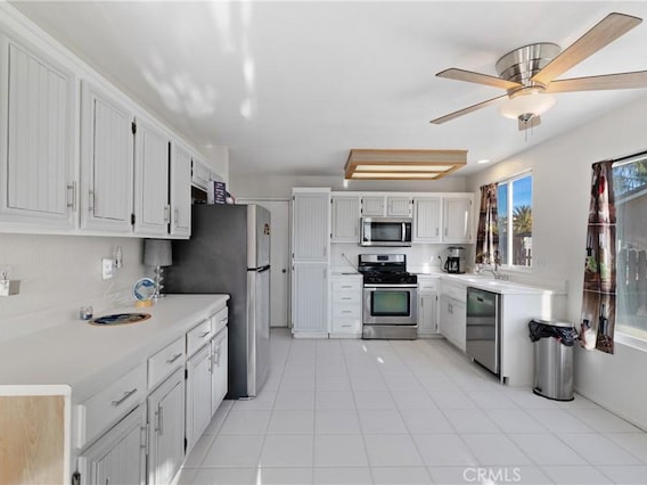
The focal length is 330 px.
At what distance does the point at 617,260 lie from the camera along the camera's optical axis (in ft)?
8.90

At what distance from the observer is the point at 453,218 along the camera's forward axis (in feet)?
16.7

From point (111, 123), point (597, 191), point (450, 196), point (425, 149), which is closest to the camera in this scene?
point (111, 123)

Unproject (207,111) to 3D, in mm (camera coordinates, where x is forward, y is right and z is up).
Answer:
(2682, -955, 1086)

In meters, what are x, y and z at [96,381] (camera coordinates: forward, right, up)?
(1.11, -0.78, -0.48)

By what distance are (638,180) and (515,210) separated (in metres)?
1.58

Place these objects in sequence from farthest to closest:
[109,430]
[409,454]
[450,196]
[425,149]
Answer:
[450,196] > [425,149] > [409,454] > [109,430]

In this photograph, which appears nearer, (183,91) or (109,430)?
(109,430)

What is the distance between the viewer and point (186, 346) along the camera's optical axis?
1936 millimetres

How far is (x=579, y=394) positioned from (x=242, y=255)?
10.8ft

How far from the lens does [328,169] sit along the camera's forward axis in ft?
15.9

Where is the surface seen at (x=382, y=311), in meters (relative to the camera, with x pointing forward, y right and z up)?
(4.75, 0.85, -1.00)

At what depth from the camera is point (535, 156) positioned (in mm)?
3645

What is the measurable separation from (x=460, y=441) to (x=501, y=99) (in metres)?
2.27

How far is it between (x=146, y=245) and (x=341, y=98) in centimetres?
188

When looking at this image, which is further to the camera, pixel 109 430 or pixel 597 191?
pixel 597 191

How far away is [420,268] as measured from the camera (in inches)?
211

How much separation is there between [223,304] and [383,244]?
9.71 feet

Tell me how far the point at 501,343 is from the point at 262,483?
2522mm

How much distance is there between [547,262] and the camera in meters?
3.40

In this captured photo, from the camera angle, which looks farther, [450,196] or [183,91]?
[450,196]

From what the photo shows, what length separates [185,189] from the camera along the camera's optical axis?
2.64 m

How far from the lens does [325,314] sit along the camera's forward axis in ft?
15.6
